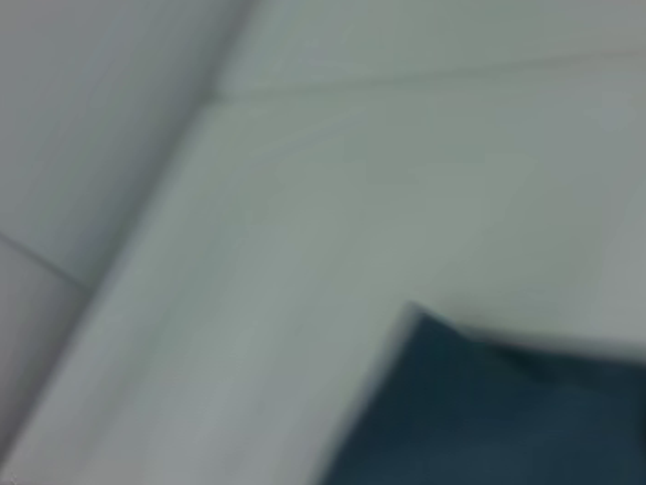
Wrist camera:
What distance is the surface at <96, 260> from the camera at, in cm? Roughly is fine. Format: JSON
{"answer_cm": 102}

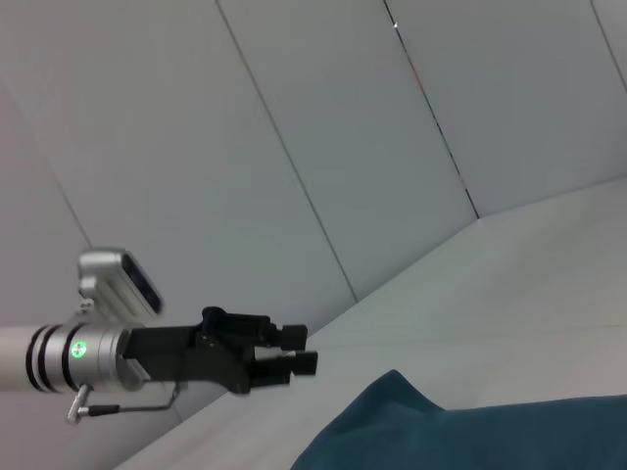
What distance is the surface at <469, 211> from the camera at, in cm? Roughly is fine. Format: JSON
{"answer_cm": 136}

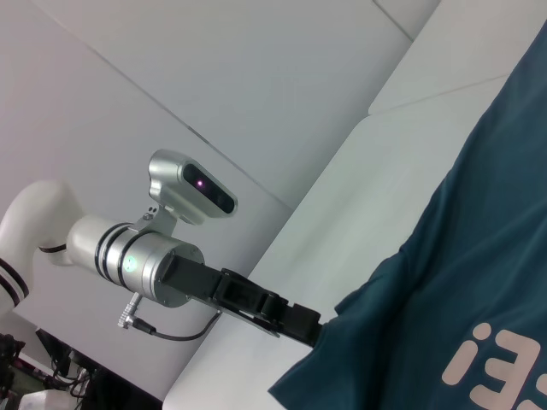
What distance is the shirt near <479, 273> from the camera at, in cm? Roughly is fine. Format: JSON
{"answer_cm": 41}

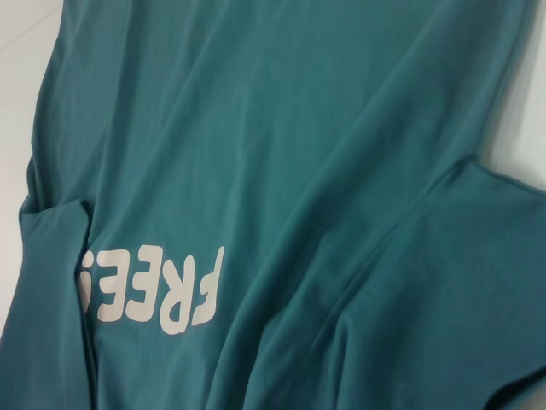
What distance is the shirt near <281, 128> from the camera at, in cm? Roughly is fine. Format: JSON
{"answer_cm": 30}

